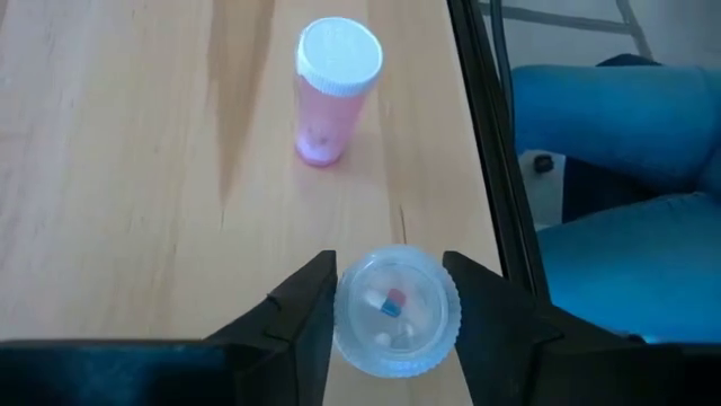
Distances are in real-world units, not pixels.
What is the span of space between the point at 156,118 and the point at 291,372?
14.2 centimetres

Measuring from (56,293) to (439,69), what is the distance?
0.20 metres

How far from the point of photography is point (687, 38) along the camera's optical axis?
163.3 cm

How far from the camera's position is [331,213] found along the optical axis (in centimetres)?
16.0

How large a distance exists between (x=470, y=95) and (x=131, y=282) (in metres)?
0.18

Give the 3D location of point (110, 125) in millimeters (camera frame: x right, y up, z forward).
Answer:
(-105, 33, 151)

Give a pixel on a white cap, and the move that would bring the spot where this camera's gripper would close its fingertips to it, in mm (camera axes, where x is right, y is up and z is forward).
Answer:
[332,90], offset (-19, 54, 2)

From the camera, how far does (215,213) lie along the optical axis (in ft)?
0.49

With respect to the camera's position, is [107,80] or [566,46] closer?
[107,80]

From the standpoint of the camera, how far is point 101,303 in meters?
0.13

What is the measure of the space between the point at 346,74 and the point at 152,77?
105 millimetres

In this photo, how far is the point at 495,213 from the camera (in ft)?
0.58

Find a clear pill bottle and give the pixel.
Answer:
(397,312)

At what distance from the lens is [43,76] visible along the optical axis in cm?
15.1

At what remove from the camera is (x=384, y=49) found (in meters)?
0.20

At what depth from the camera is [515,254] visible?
0.17m

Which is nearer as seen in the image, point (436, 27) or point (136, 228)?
point (136, 228)

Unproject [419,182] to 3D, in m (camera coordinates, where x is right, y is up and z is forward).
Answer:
(0.027, 0.011, 0.175)

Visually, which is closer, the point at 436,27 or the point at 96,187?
the point at 96,187
